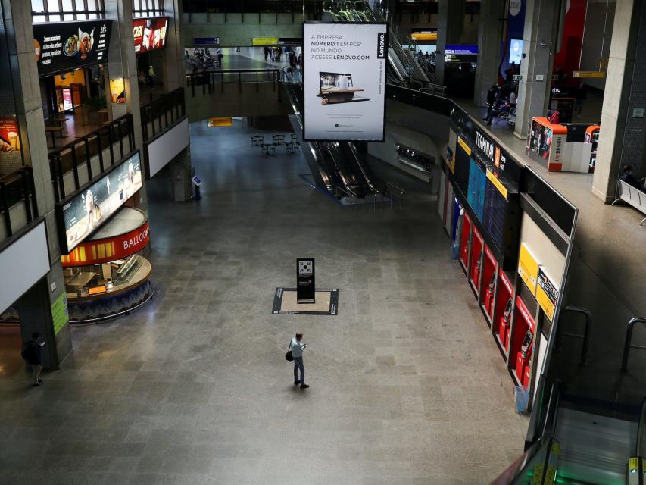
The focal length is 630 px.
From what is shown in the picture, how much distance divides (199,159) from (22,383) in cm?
2237

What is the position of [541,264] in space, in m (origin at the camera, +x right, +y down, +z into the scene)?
(3.99, 0.40, 11.57)

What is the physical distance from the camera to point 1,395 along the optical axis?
12.8m

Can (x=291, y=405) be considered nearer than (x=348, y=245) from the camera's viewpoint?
Yes

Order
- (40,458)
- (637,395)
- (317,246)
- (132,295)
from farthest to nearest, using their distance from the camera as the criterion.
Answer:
(317,246) > (132,295) > (40,458) > (637,395)

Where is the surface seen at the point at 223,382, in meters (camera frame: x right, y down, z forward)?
(-2.10, 2.94, 13.37)

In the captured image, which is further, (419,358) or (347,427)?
(419,358)

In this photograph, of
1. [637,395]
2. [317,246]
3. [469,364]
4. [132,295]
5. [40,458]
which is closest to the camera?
[637,395]

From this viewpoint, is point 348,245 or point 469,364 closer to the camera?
point 469,364

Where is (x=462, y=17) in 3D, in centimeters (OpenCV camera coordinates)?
(693, -1120, 3146)

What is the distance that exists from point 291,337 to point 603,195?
25.3 ft

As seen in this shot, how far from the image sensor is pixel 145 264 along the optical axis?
18040mm

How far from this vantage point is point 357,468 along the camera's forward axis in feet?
35.1

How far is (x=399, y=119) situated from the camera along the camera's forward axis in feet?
79.5

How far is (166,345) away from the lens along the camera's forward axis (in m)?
14.9

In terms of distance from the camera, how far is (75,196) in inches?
574

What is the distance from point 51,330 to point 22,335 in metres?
0.75

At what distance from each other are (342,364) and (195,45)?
2553 centimetres

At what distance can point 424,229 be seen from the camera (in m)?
23.1

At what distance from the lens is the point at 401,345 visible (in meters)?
14.9

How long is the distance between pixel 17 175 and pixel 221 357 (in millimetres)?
5704

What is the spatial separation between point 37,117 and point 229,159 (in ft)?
71.0

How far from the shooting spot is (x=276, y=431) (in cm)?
1171
